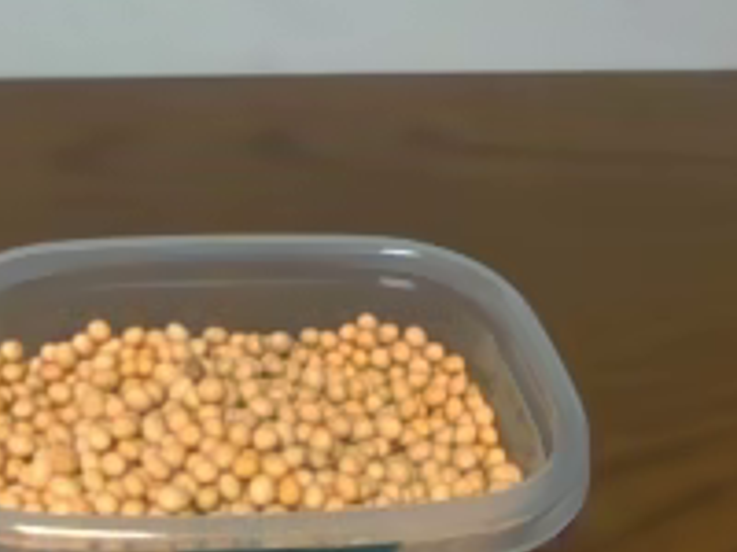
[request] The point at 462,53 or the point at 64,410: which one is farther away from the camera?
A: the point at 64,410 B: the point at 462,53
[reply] B
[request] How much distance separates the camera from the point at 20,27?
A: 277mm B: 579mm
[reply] B
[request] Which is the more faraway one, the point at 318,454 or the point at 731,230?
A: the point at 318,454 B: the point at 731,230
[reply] B
